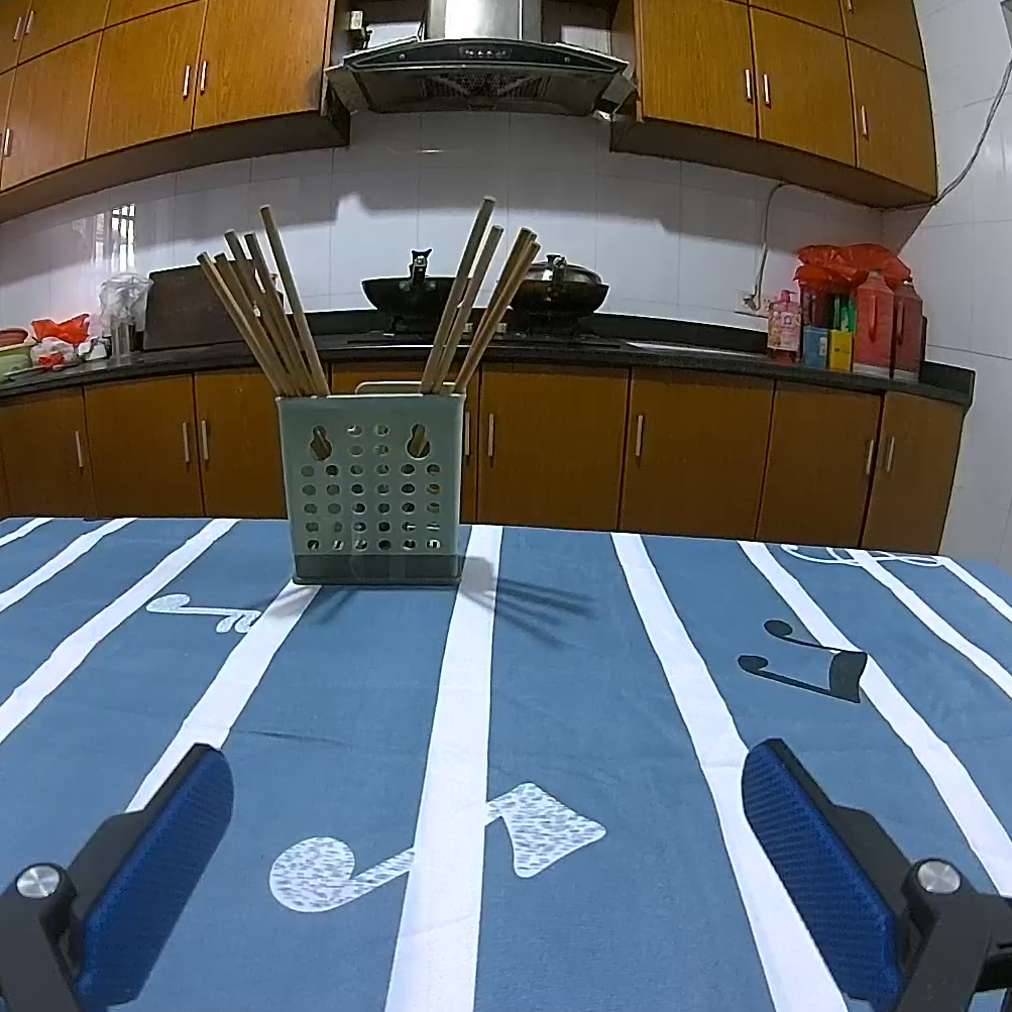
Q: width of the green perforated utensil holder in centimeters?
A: 12.9 centimetres
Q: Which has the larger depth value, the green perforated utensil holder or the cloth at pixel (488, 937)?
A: the green perforated utensil holder
